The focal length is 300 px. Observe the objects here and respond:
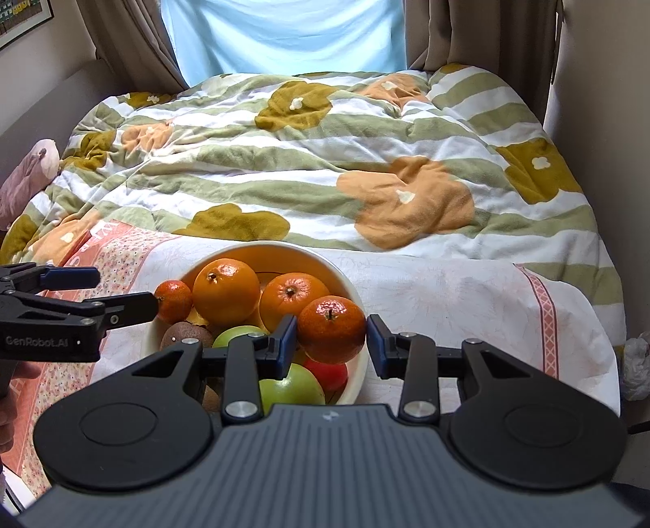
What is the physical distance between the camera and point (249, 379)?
71mm

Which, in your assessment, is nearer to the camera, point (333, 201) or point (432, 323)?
point (432, 323)

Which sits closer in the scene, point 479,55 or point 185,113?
point 479,55

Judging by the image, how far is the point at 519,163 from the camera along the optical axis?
24.47 inches

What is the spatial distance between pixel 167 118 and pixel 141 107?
312mm

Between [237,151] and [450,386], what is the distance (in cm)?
74.5

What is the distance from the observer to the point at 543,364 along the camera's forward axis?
20.3 centimetres

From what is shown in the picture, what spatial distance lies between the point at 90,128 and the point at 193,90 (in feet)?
1.73

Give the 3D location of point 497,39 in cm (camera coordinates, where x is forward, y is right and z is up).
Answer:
(75.6, 60.0, 75.0)

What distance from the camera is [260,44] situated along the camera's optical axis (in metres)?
1.17

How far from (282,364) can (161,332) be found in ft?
0.69

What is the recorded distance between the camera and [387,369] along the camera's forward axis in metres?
0.10

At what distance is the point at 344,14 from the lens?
1.02 m

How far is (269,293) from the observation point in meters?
0.23

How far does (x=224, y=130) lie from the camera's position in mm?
843

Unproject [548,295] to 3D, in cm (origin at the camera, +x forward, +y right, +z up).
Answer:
(23.9, 21.7, -4.5)

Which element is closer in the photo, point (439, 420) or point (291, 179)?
point (439, 420)
